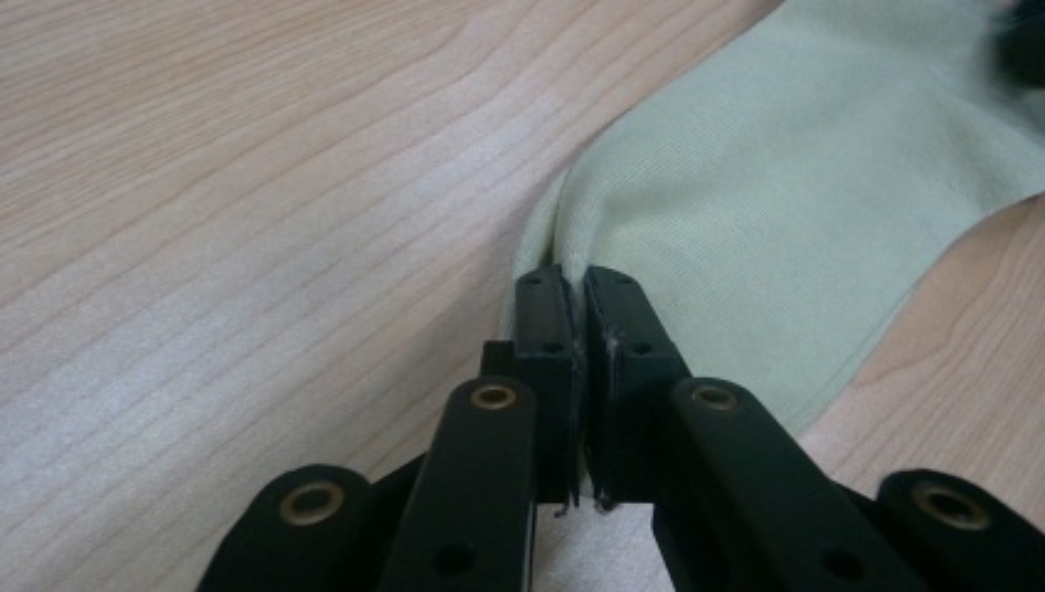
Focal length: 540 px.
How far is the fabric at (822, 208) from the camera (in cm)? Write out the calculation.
Actual size ~ 7.5 cm
Edges: (689, 75), (907, 293)
Apparent size = sqrt((907 - 689)**2 + (293 - 75)**2) = 308 px
Depth = focal length * actual size / apparent size = 540 * 7.5 / 308 = 13.1 cm
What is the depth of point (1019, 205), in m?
0.152
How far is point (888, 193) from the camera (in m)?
0.135
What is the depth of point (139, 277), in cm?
10.2
